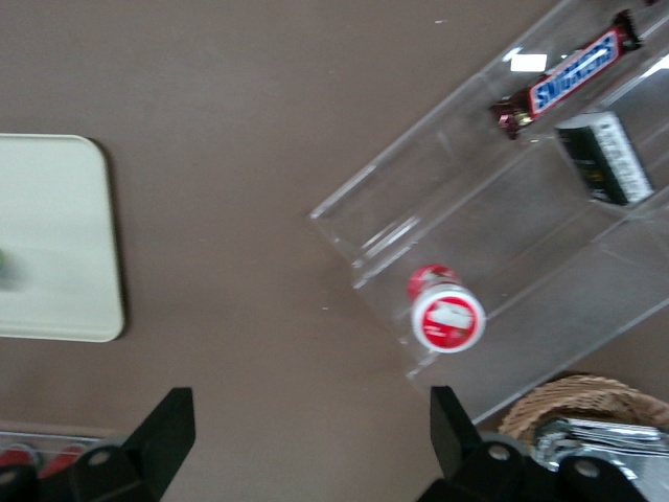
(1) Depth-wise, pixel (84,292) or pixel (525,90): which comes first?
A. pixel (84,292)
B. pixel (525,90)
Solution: B
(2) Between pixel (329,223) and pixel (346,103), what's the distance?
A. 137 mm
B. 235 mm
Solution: A
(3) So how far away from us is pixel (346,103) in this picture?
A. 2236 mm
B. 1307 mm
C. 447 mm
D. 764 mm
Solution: C
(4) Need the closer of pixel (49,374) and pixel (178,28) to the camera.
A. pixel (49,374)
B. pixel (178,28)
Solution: B
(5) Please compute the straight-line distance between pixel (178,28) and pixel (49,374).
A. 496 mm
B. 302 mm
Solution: A
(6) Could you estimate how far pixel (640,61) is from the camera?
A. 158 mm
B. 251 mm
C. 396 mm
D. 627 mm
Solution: C
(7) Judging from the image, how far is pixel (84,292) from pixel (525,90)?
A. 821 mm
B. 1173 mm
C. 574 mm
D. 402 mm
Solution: C
